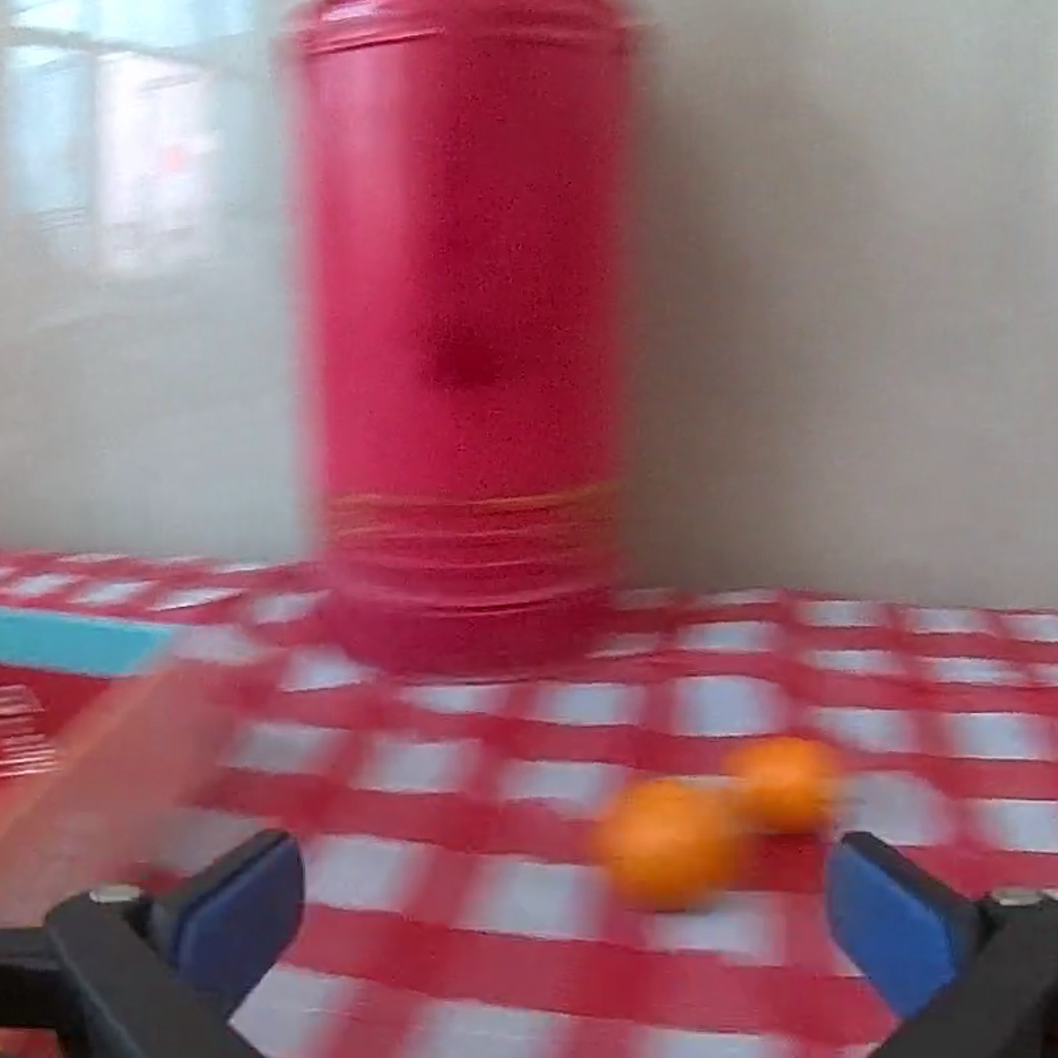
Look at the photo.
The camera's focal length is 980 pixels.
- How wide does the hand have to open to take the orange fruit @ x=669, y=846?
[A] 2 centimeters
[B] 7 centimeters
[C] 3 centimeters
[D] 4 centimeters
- D
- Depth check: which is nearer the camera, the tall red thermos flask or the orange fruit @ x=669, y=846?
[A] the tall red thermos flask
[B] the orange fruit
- B
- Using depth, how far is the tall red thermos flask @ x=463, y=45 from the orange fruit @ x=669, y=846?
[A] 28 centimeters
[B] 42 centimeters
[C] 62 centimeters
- A
